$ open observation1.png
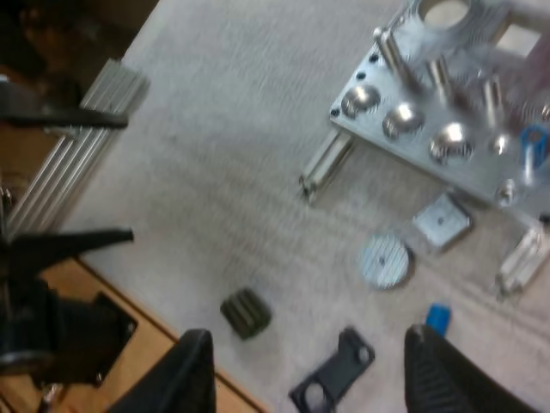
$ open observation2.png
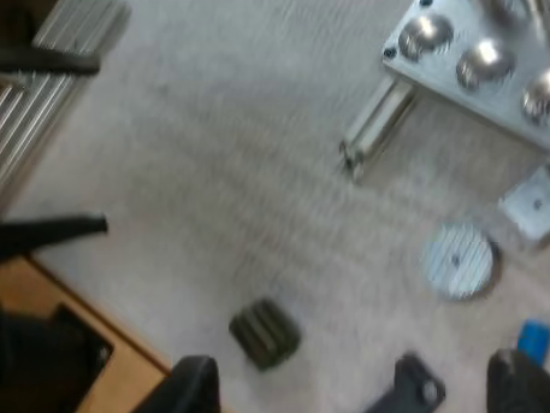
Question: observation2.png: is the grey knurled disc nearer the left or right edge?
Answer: Right.

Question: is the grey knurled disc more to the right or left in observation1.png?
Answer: Right.

